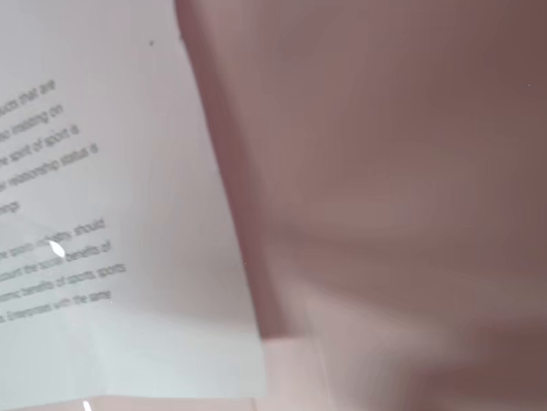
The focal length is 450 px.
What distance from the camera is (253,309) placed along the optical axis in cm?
12.2

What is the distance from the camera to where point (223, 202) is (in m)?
0.114

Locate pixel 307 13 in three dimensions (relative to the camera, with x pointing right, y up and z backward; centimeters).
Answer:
(0.5, 3.5, -9.9)

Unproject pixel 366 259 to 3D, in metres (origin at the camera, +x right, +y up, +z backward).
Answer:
(0.019, -0.012, -0.109)

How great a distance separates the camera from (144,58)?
0.107m

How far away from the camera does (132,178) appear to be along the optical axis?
0.114 m

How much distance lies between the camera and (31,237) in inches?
4.74

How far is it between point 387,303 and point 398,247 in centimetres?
1.3

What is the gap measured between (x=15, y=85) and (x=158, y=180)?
0.046 metres

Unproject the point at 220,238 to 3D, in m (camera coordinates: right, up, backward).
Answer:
(-0.014, -0.008, -0.117)

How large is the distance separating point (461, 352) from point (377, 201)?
1.36 inches

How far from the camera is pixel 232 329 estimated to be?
0.403 feet

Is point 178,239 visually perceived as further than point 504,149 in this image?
Yes

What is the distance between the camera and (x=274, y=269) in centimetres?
11.7

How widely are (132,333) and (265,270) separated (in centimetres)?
4.3

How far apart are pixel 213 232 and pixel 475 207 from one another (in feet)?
0.181

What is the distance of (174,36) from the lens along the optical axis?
10.6 cm

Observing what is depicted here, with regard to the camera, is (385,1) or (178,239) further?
(178,239)

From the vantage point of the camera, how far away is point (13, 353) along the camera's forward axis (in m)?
0.130

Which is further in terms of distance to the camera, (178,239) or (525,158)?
(178,239)
